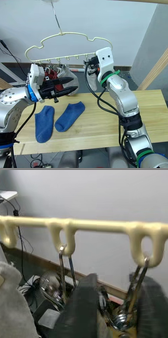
### From the camera, how far is the point at (x=71, y=304) (centimeters)? Roughly is fine.
7 centimetres

### How far off is the point at (x=165, y=305) from whoever took this picture (centimeters)? Roughly is fine.
7 centimetres

### What depth does the camera see the point at (x=96, y=293) at (centimeters)? Roughly is fine.
8 centimetres

### Not the pixel distance, the real one: how far is the point at (x=71, y=304) from the point at (x=96, y=293) (centimeters)? Roughly is fine.
1 centimetre

### How much distance separates the camera from the point at (x=155, y=292) (centimeters)? Roughly is fine.
8 centimetres

### So how far away from us is the point at (x=128, y=319) in this picture (centimeters)? Roughly is fine.
8 centimetres

### how far is the point at (x=128, y=319) from the point at (x=165, y=305) in real life
Use centimeters. Roughly is fine.
2 centimetres

